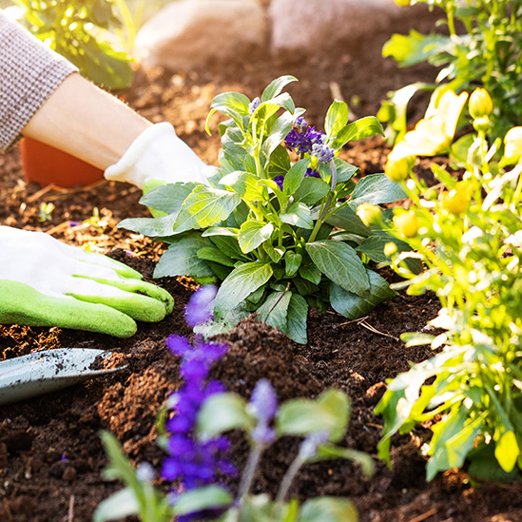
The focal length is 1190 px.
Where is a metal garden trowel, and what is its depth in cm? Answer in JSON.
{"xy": [1, 379], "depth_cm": 88.6}
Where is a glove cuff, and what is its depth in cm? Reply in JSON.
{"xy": [157, 159], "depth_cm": 110.3}
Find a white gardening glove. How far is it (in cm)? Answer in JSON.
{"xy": [50, 282], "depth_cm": 99.8}
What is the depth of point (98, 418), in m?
0.87
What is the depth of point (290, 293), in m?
0.96
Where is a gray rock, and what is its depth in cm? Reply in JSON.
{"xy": [202, 32], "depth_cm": 162.1}
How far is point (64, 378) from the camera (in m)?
0.89
